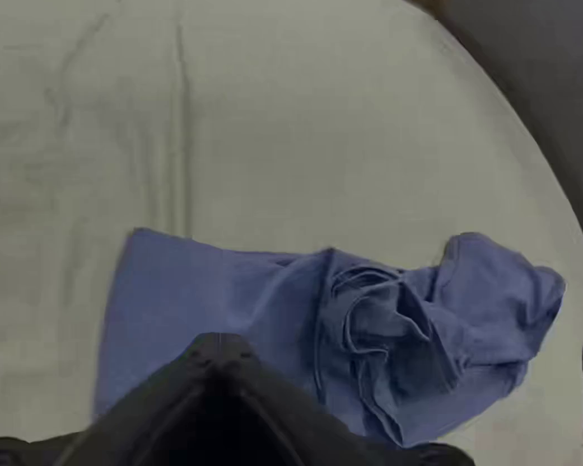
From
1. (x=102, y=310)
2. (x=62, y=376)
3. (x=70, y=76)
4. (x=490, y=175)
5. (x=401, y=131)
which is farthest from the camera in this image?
(x=490, y=175)

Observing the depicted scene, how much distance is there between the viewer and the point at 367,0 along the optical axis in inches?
29.88

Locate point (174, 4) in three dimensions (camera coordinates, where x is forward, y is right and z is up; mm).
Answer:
(364, -158, 338)

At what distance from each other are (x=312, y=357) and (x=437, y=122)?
17.42 inches

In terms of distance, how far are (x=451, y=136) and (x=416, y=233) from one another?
10.16 inches

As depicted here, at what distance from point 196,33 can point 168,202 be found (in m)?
0.265

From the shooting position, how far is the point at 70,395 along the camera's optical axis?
13.8 cm

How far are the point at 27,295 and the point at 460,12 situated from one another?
57.27 inches

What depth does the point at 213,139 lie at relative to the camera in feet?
0.873

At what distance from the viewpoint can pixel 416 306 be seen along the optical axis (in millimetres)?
211

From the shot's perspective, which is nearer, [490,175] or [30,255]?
[30,255]

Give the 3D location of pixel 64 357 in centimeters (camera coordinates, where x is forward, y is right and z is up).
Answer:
(14.5, -12.7, -7.8)

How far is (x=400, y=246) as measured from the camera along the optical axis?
11.72 inches

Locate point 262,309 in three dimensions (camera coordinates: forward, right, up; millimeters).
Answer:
(181, -15, -45)

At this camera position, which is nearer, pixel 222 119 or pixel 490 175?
pixel 222 119

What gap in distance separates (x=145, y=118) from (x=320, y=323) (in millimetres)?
221

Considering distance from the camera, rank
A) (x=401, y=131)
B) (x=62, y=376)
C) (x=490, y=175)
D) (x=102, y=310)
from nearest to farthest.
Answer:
(x=62, y=376) → (x=102, y=310) → (x=401, y=131) → (x=490, y=175)

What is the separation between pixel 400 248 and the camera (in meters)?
0.297

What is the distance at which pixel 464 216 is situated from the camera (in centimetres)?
37.3

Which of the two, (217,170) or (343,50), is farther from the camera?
(343,50)

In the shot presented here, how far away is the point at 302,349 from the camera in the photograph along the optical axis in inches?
7.17

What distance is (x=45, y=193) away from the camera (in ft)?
0.589

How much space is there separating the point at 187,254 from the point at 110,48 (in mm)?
262
